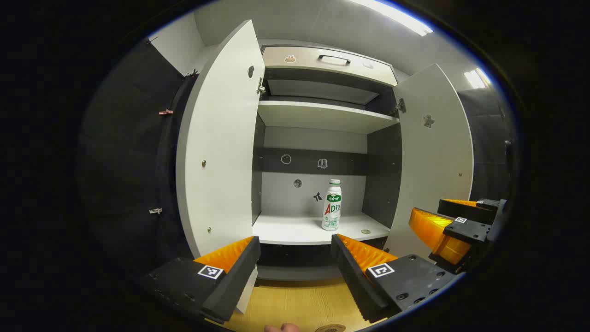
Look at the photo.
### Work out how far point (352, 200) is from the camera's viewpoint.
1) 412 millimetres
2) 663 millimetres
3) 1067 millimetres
2) 663 millimetres

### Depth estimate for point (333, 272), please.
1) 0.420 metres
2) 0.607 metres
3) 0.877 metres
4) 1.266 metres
1) 0.420 metres

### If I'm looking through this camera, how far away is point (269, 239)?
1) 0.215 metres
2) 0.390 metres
2) 0.390 metres

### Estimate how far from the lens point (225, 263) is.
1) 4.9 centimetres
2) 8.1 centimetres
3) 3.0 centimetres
2) 8.1 centimetres

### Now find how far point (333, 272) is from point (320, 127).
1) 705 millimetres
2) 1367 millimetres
1) 705 millimetres

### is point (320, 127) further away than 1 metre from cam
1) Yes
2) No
2) No

